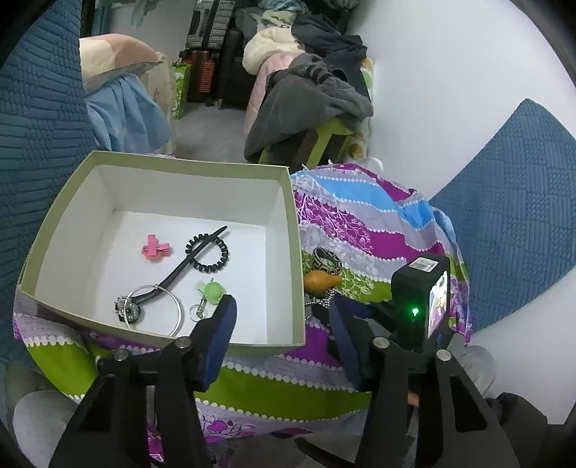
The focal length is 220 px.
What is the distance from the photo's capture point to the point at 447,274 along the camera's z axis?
0.507ft

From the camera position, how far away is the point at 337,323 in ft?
0.33

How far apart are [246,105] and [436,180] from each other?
138.8cm

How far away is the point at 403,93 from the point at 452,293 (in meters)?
0.73

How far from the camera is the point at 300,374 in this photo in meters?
0.21

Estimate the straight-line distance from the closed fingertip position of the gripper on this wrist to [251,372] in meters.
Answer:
0.13

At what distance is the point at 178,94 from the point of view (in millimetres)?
1004

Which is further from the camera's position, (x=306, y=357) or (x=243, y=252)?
(x=243, y=252)

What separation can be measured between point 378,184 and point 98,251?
56.3 centimetres

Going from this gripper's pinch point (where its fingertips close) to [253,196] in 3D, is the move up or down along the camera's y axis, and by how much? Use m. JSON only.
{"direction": "up", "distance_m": 0.088}

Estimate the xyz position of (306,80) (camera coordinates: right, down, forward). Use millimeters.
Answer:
(81, -559, 620)

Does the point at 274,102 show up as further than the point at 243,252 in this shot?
Yes

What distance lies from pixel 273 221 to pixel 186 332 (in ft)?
0.54

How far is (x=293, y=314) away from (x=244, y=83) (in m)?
1.52

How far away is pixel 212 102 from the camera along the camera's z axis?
1339 mm

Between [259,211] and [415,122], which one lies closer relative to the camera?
[259,211]

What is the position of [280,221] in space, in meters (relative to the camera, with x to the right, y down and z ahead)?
(-0.002, -0.021, 0.235)

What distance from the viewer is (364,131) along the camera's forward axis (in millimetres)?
818

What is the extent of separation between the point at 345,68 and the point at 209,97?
1.03 metres

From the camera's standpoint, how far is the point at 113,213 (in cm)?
25.4

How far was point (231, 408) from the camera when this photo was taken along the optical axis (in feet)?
0.56

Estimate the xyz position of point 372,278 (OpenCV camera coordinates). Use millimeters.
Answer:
(144, 59, 335)

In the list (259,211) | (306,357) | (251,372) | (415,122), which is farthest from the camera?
(415,122)

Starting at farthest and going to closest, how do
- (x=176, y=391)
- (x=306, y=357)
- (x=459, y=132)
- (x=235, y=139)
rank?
(x=235, y=139) > (x=459, y=132) > (x=306, y=357) > (x=176, y=391)

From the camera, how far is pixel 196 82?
3.871 ft

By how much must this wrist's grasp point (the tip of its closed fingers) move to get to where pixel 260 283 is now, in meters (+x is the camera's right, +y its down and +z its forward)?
(-0.028, 0.016, 0.138)

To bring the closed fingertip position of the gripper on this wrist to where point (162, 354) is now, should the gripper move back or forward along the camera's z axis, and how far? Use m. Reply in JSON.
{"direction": "back", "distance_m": 0.065}
